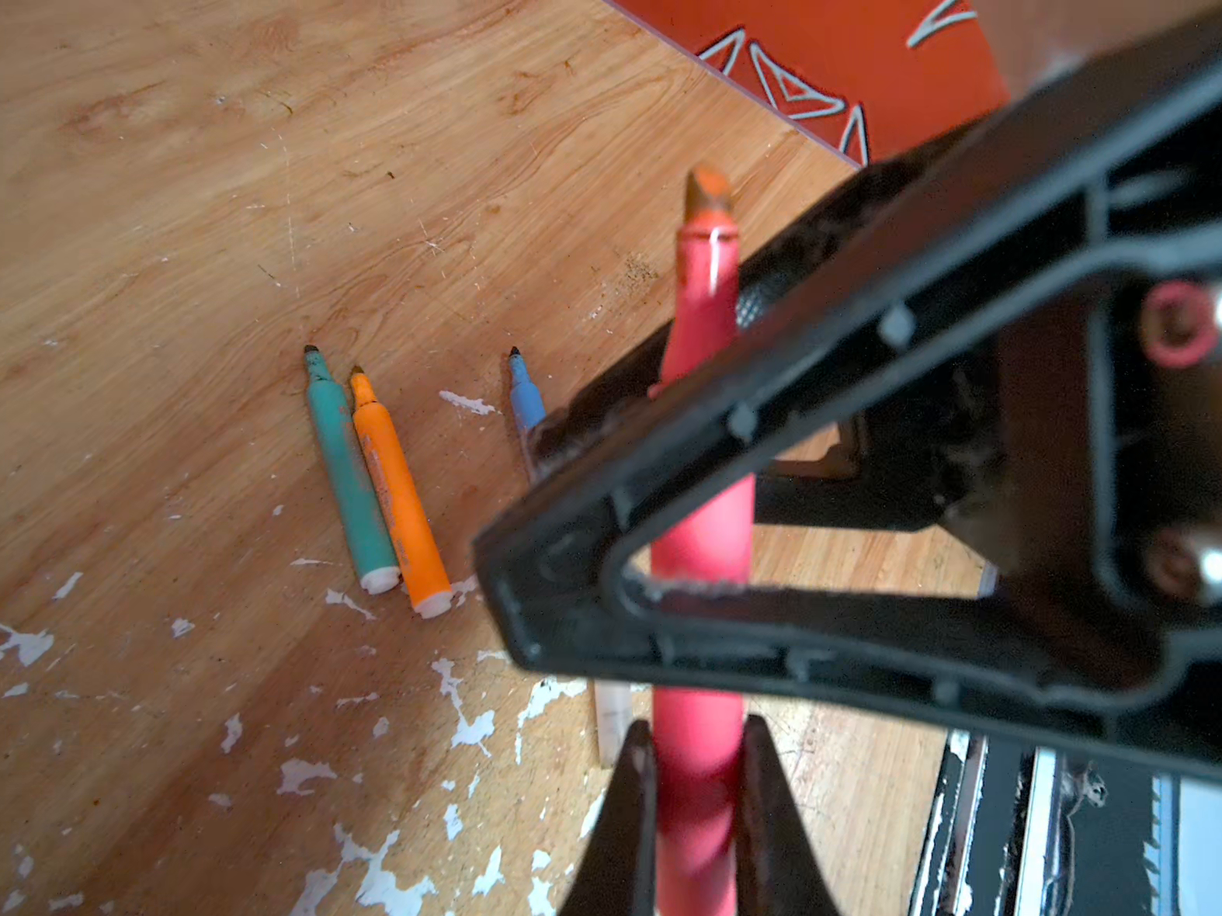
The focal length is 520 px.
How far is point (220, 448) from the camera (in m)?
0.234
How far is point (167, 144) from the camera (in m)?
0.293
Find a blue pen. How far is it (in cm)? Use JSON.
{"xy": [528, 405], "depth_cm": 26.9}
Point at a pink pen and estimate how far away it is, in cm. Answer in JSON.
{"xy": [703, 842], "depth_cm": 7.4}
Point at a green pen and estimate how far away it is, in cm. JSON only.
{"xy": [373, 551], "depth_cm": 22.1}
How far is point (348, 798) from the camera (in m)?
0.194
